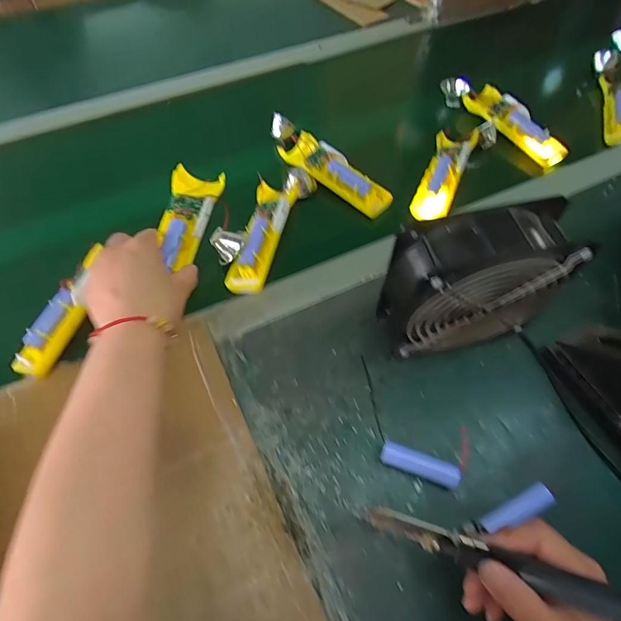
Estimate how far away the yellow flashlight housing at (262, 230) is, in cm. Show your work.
Opposite edges: (295, 180), (254, 294)
Real size ~ 14.6 cm
Size in the image = sqrt((295 - 254)**2 + (294 - 180)**2) = 121 px
Focal length ~ 420 px
Distance from the camera = focal length * real size / size in the image = 420 * 14.6 / 121 = 50.7 cm
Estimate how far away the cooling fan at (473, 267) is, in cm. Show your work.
Opposite edges: (380, 295), (594, 256)
Real size ~ 20.5 cm
Size in the image = sqrt((594 - 380)**2 + (295 - 256)**2) = 218 px
Distance from the camera = focal length * real size / size in the image = 420 * 20.5 / 218 = 39.5 cm
